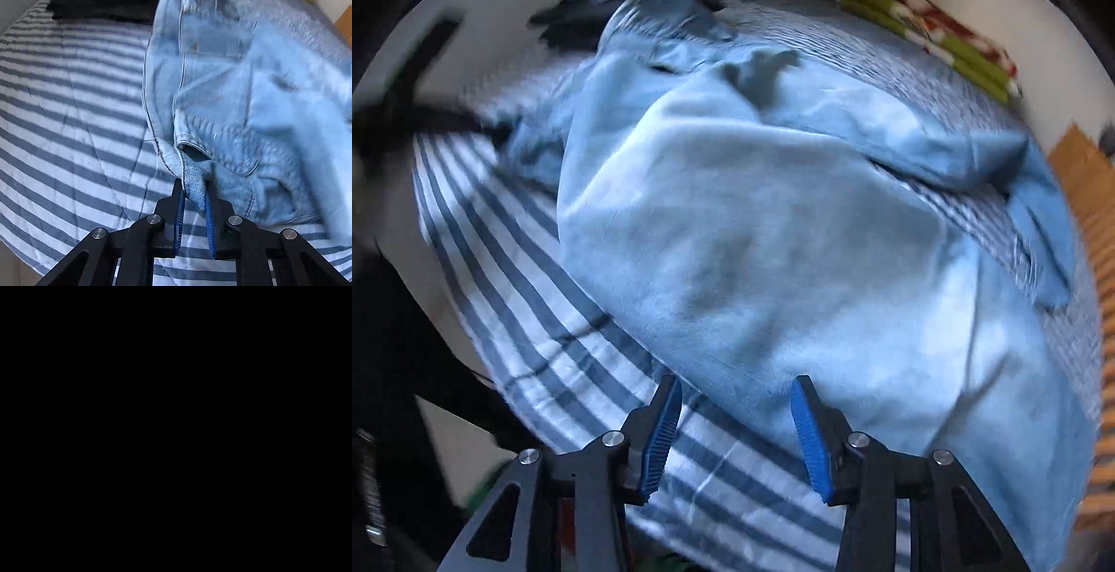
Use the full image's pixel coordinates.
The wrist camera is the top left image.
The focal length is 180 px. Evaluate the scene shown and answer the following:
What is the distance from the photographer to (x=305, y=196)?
14.8 centimetres

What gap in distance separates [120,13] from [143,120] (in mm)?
233

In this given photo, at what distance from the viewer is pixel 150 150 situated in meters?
0.172

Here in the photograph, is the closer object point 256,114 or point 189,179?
point 189,179

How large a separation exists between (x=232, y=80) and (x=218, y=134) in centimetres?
7.0

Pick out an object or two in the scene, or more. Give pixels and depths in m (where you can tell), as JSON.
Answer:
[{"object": "striped bed", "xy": [47, 113], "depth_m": 0.173}, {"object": "pale blue garment", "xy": [324, 119]}]

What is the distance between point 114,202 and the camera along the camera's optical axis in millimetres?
152

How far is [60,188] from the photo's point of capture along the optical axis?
14.8 cm

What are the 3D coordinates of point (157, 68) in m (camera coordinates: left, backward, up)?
(0.023, -0.200, 0.088)

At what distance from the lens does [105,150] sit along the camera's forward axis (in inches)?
6.64

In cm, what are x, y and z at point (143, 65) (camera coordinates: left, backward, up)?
(4.4, -21.3, 9.8)

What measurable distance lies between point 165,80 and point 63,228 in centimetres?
19.1

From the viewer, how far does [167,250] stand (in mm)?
66

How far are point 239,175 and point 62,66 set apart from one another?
26.0 centimetres

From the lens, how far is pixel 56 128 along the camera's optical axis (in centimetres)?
16.9

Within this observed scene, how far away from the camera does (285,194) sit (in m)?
0.149

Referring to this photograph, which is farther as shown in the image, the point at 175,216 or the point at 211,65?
the point at 211,65
